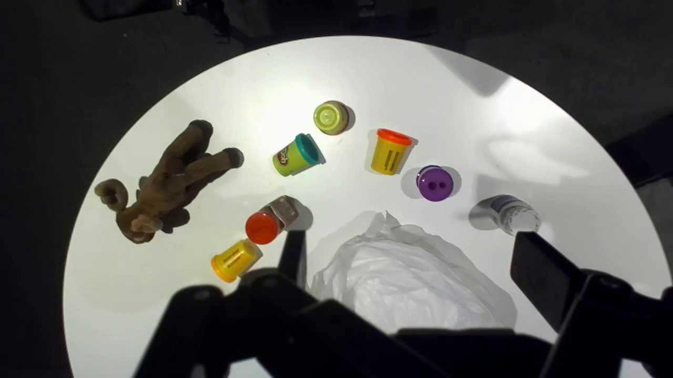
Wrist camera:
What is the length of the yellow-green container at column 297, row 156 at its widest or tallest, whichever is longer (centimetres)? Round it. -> Somewhere around 7 centimetres.
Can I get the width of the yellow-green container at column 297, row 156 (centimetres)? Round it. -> Around 4 centimetres across.
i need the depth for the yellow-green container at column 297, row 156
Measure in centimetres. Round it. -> It's roughly 55 centimetres from the lens.
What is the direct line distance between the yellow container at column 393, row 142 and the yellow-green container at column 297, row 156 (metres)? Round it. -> Close to 0.14 metres.
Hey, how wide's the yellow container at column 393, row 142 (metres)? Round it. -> I'd estimate 0.04 metres.
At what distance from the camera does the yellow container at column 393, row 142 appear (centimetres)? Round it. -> The camera is 53 centimetres from the yellow container at column 393, row 142.
